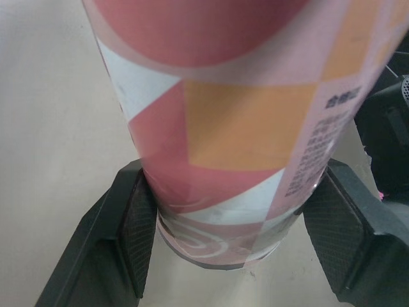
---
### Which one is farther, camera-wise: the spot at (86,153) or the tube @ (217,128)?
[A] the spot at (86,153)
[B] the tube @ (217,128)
A

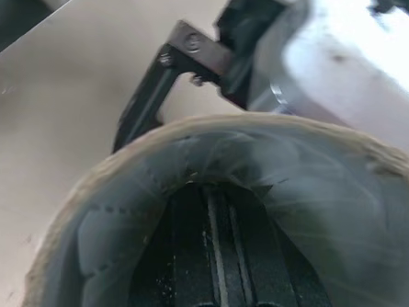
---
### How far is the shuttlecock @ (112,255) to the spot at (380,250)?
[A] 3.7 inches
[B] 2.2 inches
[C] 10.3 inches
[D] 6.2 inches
B

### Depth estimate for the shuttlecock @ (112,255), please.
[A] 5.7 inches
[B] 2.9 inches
B

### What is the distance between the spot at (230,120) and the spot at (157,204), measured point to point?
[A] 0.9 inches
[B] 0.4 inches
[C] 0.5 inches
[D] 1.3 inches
D

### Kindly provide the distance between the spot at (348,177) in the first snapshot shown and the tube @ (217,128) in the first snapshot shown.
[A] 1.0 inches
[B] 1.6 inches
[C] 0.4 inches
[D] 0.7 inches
B

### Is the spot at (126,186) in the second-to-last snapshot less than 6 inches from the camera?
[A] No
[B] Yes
B

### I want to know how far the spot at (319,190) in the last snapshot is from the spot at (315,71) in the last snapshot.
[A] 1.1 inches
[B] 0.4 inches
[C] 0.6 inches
A

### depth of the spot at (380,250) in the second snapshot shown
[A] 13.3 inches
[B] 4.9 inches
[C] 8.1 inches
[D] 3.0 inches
D

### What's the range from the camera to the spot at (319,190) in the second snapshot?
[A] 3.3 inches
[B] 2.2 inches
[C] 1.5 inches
A

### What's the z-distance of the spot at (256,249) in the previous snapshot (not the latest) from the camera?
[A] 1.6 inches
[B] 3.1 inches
B

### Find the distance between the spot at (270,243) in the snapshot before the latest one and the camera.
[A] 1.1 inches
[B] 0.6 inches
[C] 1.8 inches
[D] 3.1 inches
D

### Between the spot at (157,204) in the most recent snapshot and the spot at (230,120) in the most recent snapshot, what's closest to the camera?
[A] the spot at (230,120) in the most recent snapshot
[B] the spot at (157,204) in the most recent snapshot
A

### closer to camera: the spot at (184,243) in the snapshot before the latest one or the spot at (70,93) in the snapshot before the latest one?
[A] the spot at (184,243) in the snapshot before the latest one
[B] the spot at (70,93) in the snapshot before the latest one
A

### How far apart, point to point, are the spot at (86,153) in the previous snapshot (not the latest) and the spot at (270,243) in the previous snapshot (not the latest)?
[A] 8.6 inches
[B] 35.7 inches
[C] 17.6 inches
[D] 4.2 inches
D

